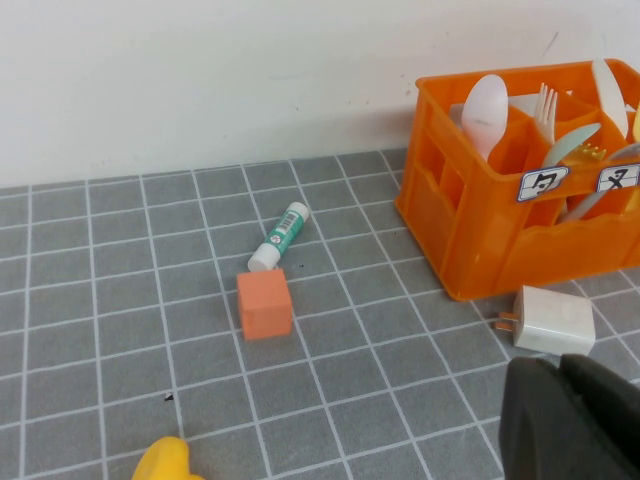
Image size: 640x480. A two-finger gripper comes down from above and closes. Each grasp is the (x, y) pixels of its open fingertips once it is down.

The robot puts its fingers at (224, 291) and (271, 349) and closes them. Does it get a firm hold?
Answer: Yes

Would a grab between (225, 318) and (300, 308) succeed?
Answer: Yes

